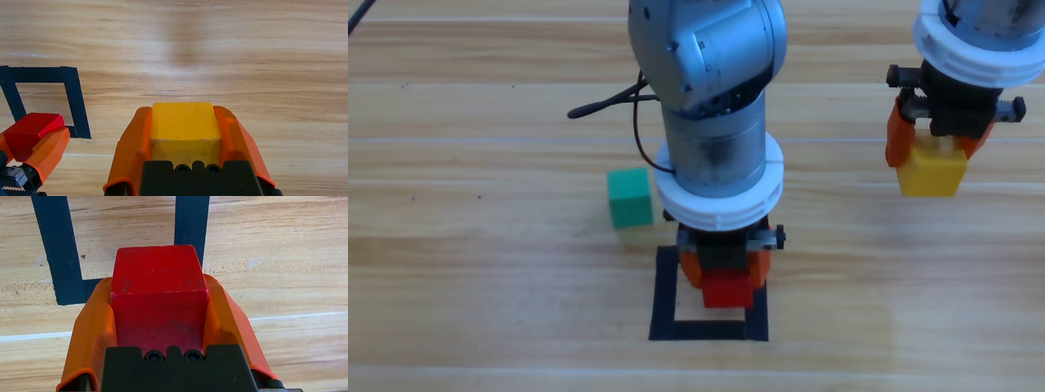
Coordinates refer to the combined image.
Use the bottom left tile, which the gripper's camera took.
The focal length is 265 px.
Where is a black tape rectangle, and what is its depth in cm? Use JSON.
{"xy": [53, 228], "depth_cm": 15.8}
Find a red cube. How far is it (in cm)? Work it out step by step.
Position in the image: (157, 283)
Edges: (110, 301), (209, 297)
Size in pixels = sqrt((209 - 110)^2 + (301 - 297)^2) = 99 px
True size ≈ 4.0 cm
Distance = focal length * true size / size in pixels = 265 * 4.0 / 99 = 10.7 cm
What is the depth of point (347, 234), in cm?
17.2
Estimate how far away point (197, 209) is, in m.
0.157
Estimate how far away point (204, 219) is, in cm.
16.1
